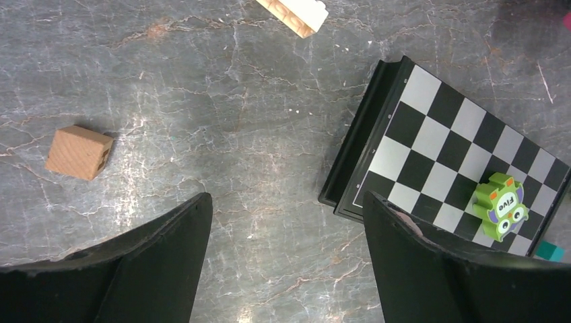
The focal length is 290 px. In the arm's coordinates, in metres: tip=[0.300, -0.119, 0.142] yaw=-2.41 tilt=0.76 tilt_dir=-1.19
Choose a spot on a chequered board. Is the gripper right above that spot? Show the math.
Chequered board: pixel (446, 145)
Going straight down, the gripper lands at: (243, 158)
Gap right in the picture ≈ 0.203 m
Gap up in the picture ≈ 0.007 m
Picture right, in the arm's axes = (cos(yaw), sin(yaw)) = (cos(-2.41), sin(-2.41)) = (-0.744, -0.668)
Picture up, in the arm's axes = (-sin(yaw), cos(yaw)) = (0.668, -0.744)
Move = gap right × picture right + gap up × picture up = 0.203 × (-0.744, -0.668) + 0.007 × (0.668, -0.744) = (-0.146, -0.141) m
Target = tip + move = (0.300, -0.119) + (-0.146, -0.141) = (0.154, -0.260) m
Length of the move = √((-0.146)² + (-0.141)²) = 0.203 m
Lined up (within 0.02 m)? 0.203 ≥ 0.02, so no
